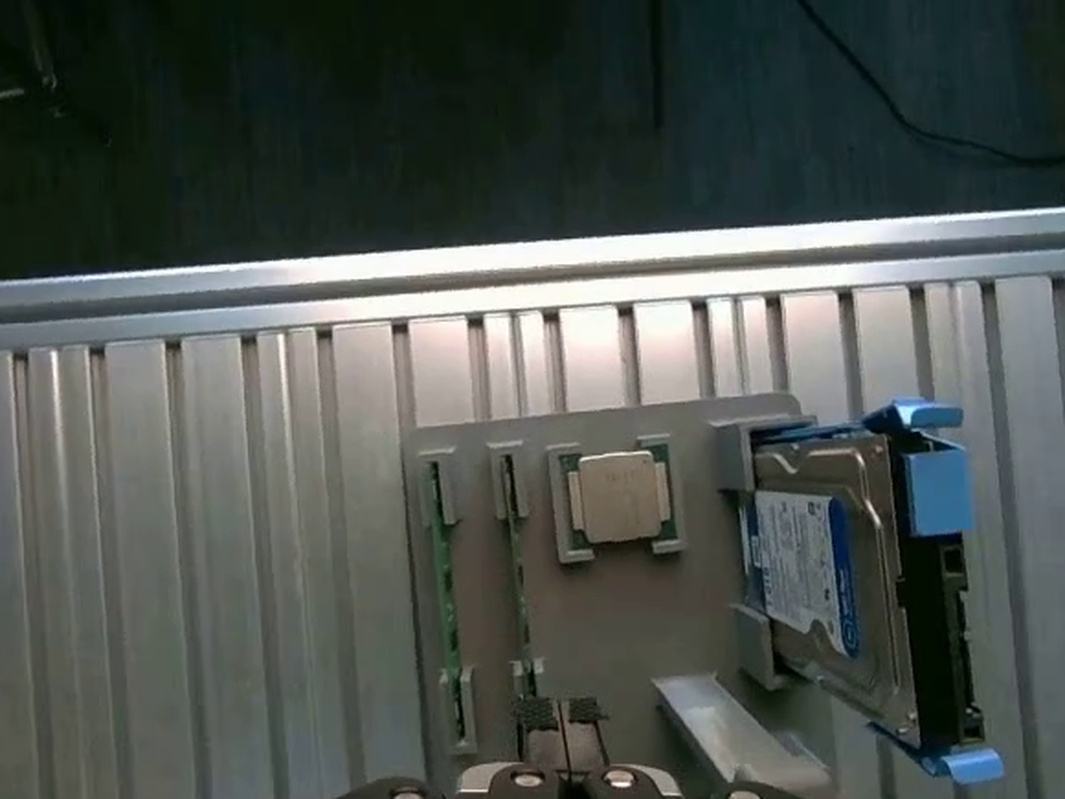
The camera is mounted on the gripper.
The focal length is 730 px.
Prompt: what depth is the square silver processor located at (619,487) at
Use a full sentence.
Response: The square silver processor located at (619,487) has a depth from the camera of 14.2 in.

Prompt: Let me know whether the square silver processor located at (619,487) exceeds 0.8 in in width. Yes or no?
Response: yes

